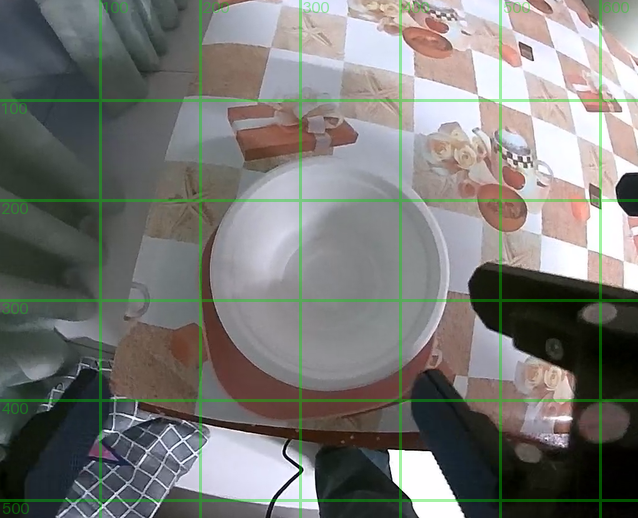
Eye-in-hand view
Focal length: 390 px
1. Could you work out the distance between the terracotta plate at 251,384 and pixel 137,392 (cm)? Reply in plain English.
They're about 9.3 centimeters apart.
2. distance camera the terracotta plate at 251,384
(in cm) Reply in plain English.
Roughly 20.7 centimeters.
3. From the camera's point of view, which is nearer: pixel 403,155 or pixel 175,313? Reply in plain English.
Going with pixel 175,313.
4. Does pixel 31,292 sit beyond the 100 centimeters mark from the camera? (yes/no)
no
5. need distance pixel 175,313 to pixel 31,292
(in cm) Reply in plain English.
It's about 45.8 centimeters.
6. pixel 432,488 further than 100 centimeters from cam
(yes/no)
no
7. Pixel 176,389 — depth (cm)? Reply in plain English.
I'd estimate 23.9 centimeters.
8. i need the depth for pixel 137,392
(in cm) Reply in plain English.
23.2 centimeters.
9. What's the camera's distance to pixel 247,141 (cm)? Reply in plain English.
The camera is 28.0 centimeters from pixel 247,141.
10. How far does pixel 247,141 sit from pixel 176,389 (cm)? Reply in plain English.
Looks like 19.1 centimeters.
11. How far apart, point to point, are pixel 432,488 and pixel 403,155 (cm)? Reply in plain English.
About 80.0 centimeters.
